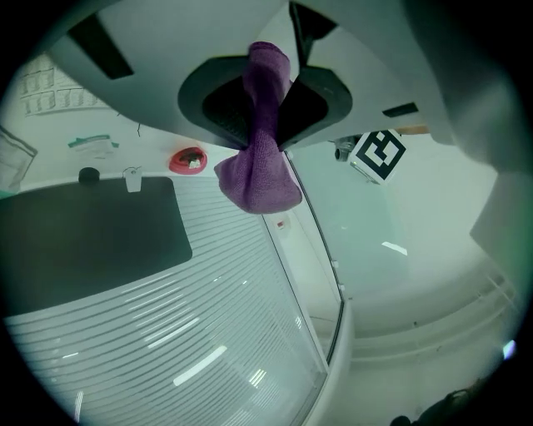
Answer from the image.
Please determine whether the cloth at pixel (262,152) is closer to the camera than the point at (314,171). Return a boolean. True
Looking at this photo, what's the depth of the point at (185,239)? 28.6 cm.
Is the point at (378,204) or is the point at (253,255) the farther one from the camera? The point at (378,204).
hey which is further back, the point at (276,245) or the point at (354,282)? The point at (354,282).
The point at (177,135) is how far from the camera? 21.2 cm.
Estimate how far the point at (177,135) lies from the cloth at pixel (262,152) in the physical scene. 25.1 cm.
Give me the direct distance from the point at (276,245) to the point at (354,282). 144.3 cm.
